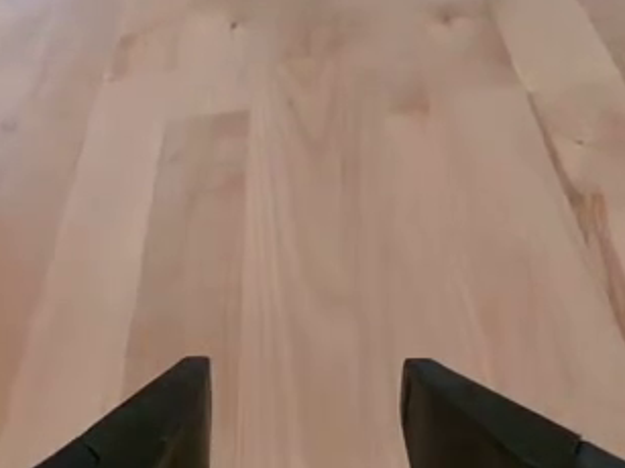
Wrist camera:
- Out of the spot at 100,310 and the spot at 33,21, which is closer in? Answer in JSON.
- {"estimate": "spot at 100,310"}
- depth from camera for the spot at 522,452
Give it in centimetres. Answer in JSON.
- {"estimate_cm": 7.3}
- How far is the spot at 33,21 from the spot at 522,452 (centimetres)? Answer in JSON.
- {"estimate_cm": 49.0}
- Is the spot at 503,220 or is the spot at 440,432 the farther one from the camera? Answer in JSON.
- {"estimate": "spot at 503,220"}
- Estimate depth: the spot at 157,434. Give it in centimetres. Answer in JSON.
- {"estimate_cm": 7.3}
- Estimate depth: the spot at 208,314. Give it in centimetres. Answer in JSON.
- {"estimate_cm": 27.0}
